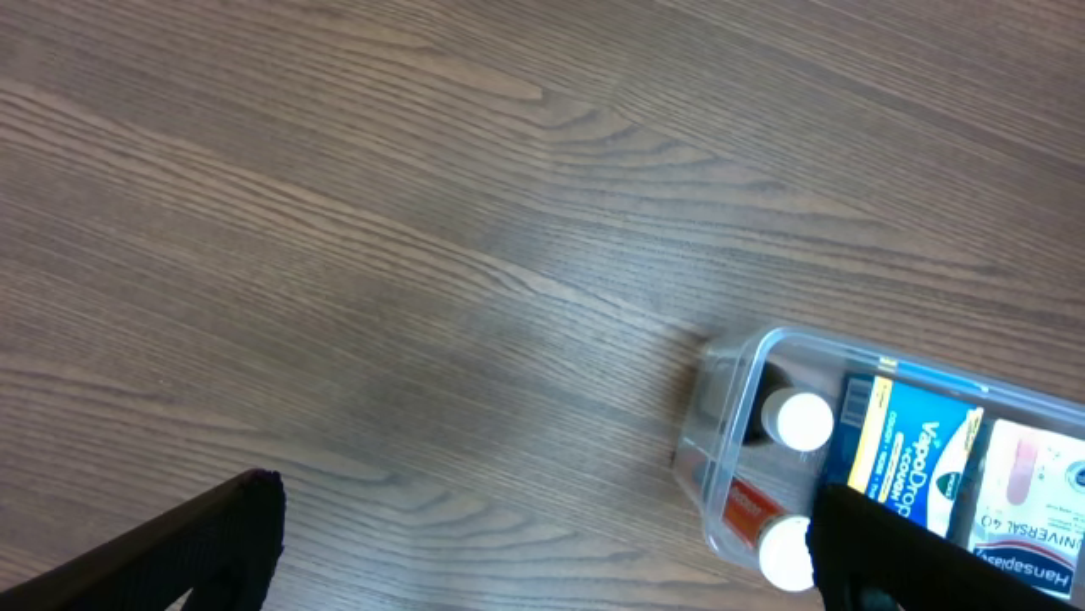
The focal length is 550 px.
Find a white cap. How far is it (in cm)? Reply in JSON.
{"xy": [797, 413], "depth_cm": 27.6}
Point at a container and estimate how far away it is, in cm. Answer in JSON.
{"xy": [811, 367], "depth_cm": 39.8}
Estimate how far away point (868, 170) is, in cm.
40.3
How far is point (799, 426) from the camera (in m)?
0.276
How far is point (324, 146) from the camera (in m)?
0.369
